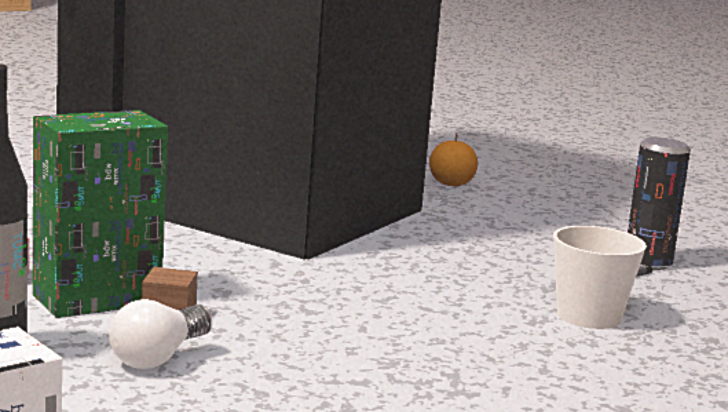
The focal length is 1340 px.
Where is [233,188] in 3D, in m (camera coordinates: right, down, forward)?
(-0.134, -0.018, 1.386)

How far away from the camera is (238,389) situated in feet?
3.448

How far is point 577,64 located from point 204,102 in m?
1.352

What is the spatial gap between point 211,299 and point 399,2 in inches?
15.30

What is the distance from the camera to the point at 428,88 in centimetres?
150.5

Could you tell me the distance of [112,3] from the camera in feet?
4.618

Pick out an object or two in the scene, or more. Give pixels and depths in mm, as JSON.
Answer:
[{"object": "can", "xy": [658, 199], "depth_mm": 1387}, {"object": "cup", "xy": [593, 274], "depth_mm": 1209}, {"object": "bulb", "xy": [154, 331], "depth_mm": 1048}, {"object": "box", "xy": [97, 208], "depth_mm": 1152}]

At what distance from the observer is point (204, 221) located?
1.415 meters

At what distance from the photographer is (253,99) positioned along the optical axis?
53.12 inches

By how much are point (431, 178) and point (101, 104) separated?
0.447 meters

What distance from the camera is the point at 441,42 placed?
270.8 centimetres

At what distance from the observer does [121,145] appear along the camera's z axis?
114.7 centimetres

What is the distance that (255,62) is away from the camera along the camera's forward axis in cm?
133.9

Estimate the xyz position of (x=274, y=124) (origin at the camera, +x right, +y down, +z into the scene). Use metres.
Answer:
(-0.089, -0.081, 1.342)

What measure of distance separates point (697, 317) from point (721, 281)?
0.125 metres
